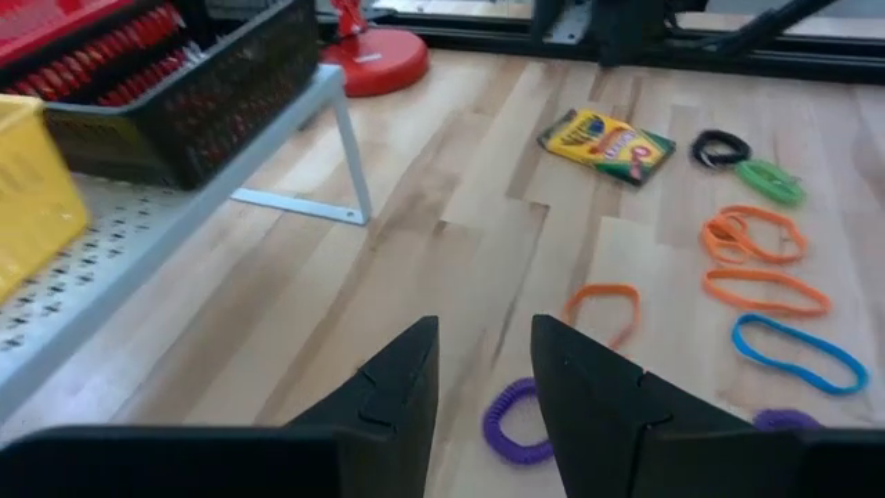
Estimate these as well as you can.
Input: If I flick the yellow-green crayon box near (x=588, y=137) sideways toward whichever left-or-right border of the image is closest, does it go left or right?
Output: right
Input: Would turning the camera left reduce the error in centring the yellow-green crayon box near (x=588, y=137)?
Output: no
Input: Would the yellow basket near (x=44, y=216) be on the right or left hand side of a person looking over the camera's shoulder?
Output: left
